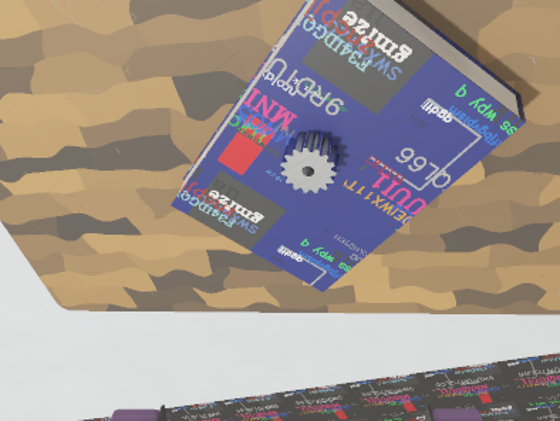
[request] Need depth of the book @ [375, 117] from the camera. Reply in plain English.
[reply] 360 mm or so.
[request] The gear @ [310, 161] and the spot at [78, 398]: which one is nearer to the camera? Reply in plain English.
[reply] The gear @ [310, 161], I think.
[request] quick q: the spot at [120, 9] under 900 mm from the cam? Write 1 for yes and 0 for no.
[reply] 1
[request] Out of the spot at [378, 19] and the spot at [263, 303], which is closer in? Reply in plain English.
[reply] Looks like the spot at [378, 19].
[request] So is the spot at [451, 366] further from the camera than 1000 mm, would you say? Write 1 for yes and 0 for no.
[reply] 0
